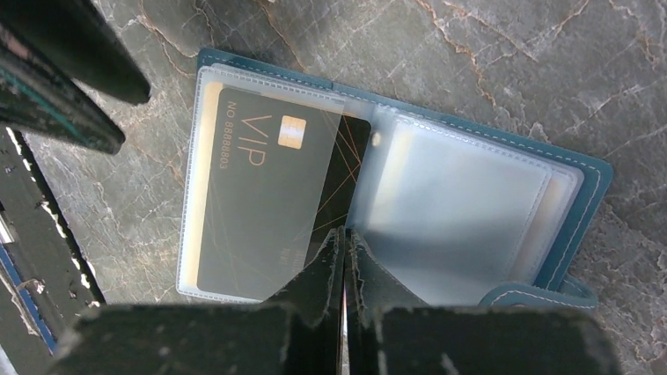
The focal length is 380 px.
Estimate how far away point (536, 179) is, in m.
0.130
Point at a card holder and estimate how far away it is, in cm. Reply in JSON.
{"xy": [476, 201], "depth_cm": 13.5}
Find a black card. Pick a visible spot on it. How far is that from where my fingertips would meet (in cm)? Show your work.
Where the fingertips would meet: at (345, 236), depth ≈ 15.0 cm
Black card: at (287, 151), depth ≈ 13.8 cm
Ahead = object depth - fingertip depth = 13.8 - 15.0 = -1.2 cm
Right of the fingertips ≈ -2.1 cm
Down from the fingertips ≈ -3.2 cm
Distance = √(ahead² + right² + down²) = √((-1.2)² + (-2.1)² + (-3.2)²) = 4.0 cm
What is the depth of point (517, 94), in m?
0.127
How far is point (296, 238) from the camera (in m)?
0.152
